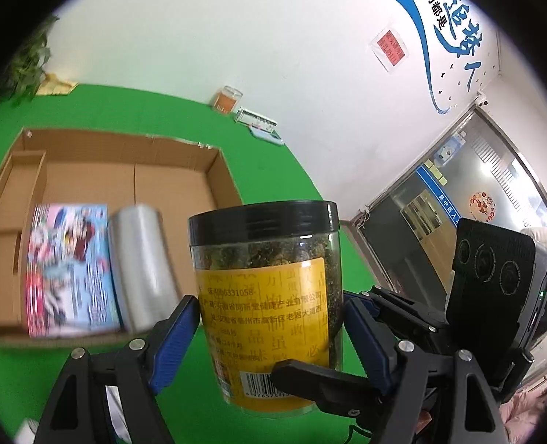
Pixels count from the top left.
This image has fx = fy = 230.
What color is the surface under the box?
Green

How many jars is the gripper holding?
One jar

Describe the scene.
A black gripper holds a jar with a yellow label and a black lid over a green surface. Behind it is an open brown box with a silvery cylinder and a colorful package inside. A white wall with blue writing and a dark screen or window are in the background.

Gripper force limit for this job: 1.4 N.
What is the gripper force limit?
The gripper force limit is 1.4 N.

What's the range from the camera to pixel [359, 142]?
1.405 meters

